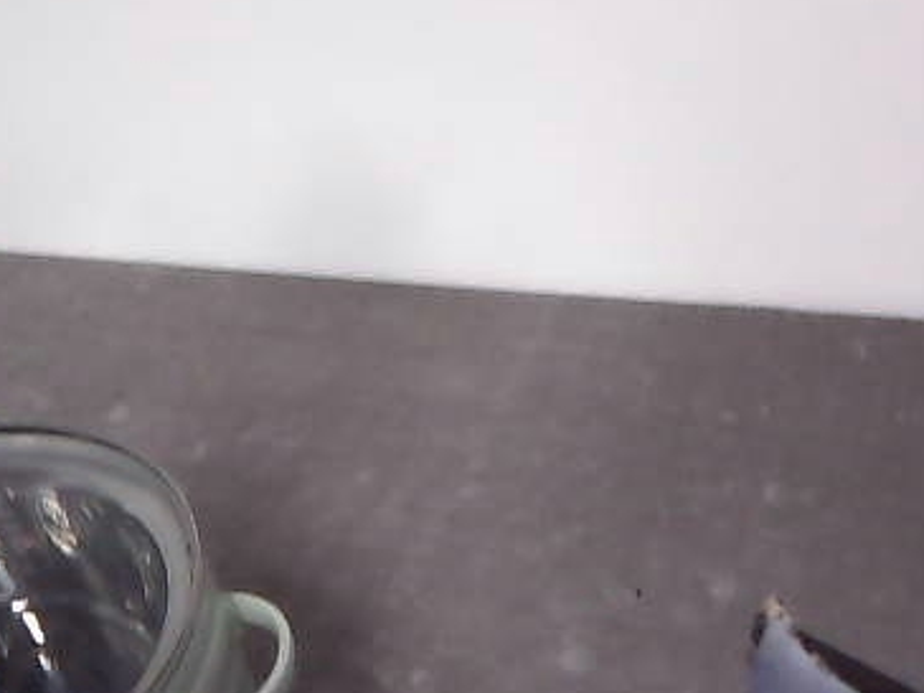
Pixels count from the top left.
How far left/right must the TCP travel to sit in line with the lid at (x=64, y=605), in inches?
Best guess: 5.4 in to the left.
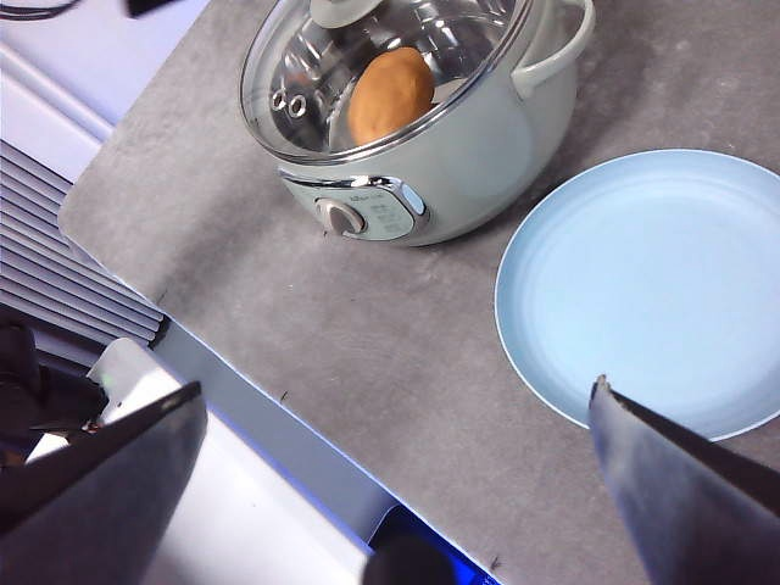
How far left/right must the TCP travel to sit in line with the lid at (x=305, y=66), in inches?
Best guess: 3.2 in to the left.
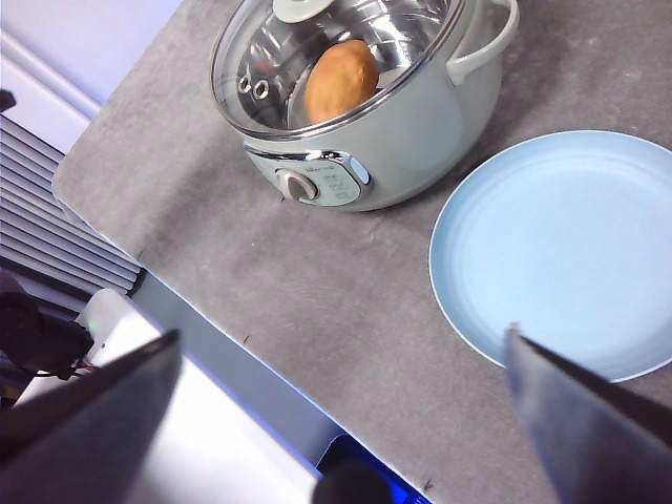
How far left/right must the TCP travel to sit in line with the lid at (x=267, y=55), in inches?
Best guess: 3.0 in to the left.
